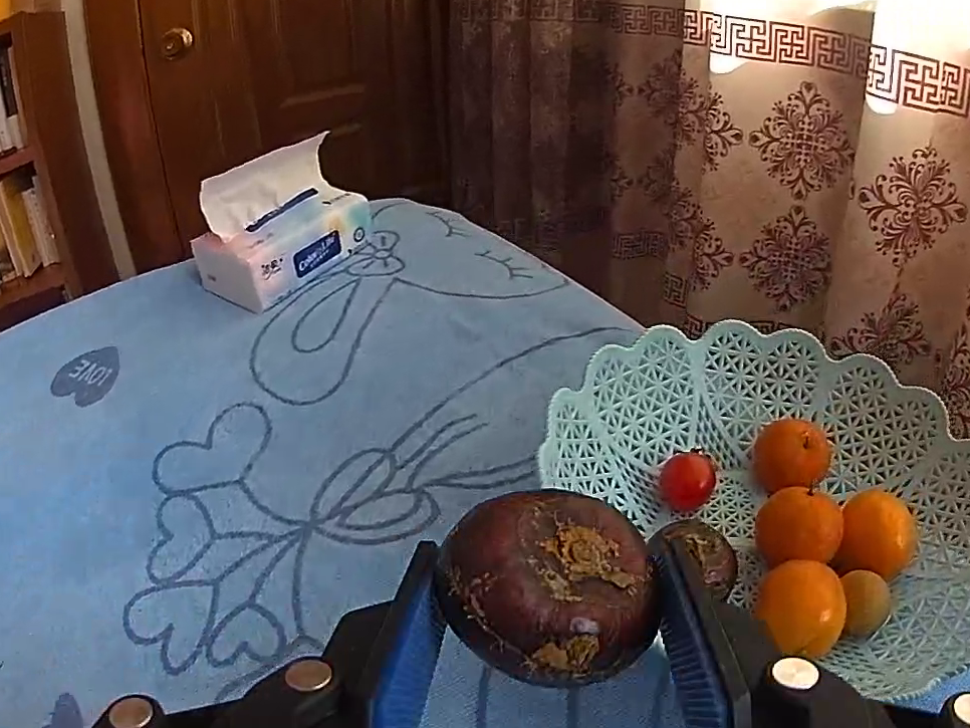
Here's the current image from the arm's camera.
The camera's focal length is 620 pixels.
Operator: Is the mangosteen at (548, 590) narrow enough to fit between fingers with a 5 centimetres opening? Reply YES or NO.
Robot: YES
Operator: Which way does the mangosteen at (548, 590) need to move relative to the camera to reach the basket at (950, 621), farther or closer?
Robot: farther
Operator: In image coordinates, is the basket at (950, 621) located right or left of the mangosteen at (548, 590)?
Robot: right
